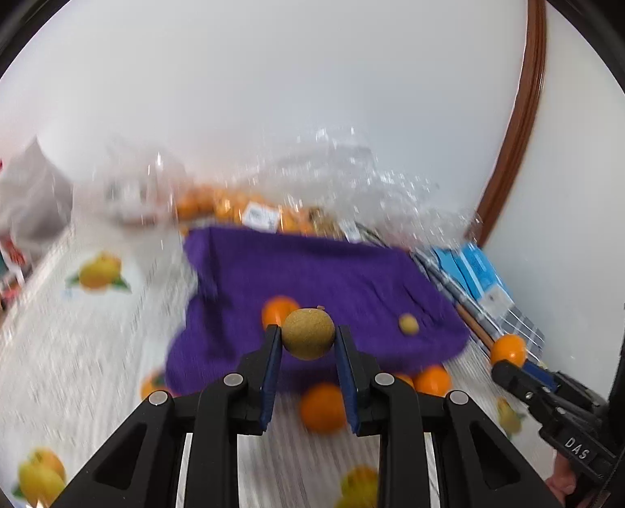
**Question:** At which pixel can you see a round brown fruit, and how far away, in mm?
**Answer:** (308, 333), 108 mm

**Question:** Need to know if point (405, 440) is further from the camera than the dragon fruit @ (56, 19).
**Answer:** not in view

